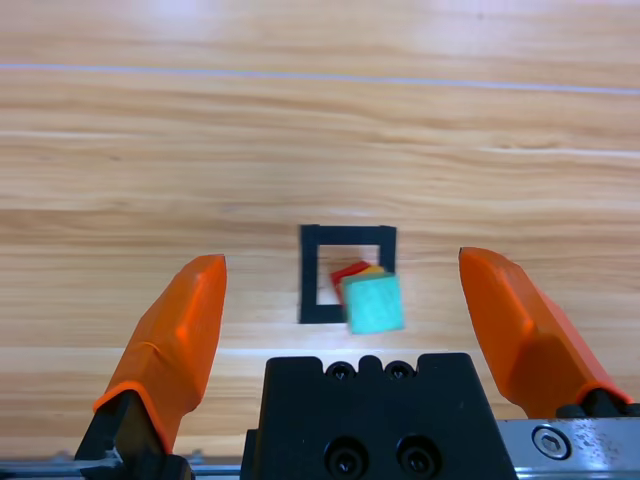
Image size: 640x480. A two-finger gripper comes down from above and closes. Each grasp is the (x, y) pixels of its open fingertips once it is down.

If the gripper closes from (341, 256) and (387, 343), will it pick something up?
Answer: Yes

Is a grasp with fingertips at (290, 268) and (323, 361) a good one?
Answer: No

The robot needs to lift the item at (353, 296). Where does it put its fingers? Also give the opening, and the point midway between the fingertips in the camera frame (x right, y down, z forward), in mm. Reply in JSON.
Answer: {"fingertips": [[329, 304], [404, 293]], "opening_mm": 68, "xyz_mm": [43, 50, 351]}

